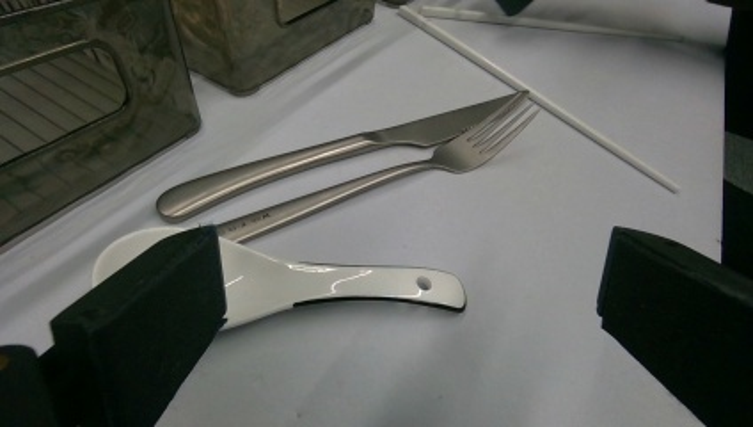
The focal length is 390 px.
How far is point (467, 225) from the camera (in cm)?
18.7
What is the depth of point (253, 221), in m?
0.174
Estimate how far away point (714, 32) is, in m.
0.374
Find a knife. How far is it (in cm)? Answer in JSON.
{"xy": [208, 191], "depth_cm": 18.0}
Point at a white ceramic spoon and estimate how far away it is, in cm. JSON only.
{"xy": [270, 285], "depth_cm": 15.1}
